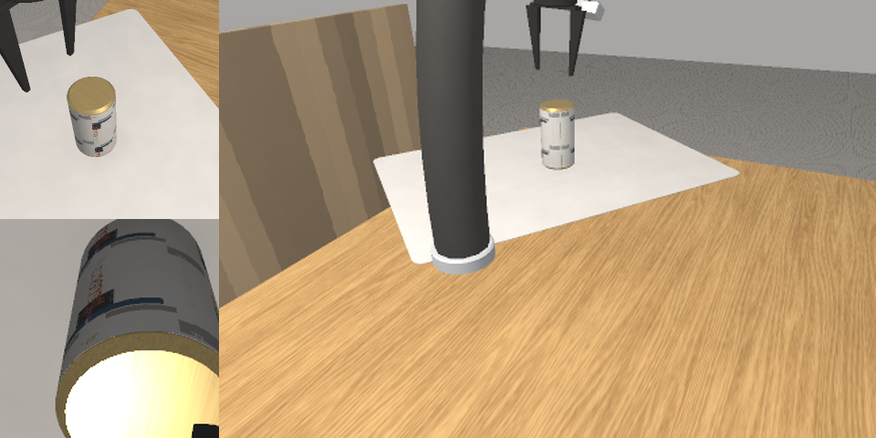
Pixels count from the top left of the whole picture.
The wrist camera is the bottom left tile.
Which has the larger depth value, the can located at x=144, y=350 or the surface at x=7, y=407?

the surface at x=7, y=407

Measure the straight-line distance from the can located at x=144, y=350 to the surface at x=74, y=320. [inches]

2.0 inches

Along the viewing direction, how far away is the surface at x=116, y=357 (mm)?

165 millimeters

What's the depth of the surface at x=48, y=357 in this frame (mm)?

314 millimeters

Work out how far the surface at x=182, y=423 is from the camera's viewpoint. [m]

0.179 meters

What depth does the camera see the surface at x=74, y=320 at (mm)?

205 millimeters

